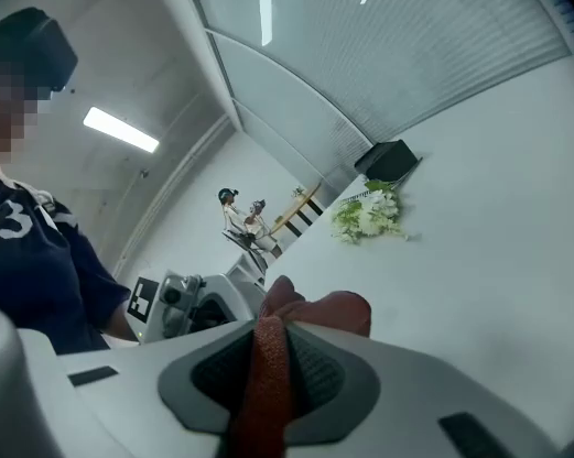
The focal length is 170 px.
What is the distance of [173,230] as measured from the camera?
3.114 metres

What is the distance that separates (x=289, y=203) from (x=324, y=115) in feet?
6.966

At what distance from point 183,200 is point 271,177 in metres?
1.877

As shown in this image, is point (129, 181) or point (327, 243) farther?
point (129, 181)

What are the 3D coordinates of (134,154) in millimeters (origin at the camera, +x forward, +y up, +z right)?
(2098, 1330, -2540)

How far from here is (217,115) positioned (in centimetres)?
270.8

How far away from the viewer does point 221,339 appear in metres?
0.069

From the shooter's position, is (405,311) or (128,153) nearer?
(405,311)

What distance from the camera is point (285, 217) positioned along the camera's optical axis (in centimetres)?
206.3

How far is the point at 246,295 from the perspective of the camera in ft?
0.449

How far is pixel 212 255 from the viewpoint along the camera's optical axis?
3193mm

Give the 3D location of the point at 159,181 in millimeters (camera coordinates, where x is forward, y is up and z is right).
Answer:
(2908, 1058, -2651)

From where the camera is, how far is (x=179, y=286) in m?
0.156

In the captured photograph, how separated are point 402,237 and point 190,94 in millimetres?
3679

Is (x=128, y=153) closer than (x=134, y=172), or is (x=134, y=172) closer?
(x=128, y=153)

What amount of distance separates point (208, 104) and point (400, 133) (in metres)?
3.114

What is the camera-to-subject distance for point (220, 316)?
0.168 metres

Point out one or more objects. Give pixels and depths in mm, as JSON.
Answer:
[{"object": "cloth", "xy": [270, 384], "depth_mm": 64}, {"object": "black box", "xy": [388, 162], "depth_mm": 409}]
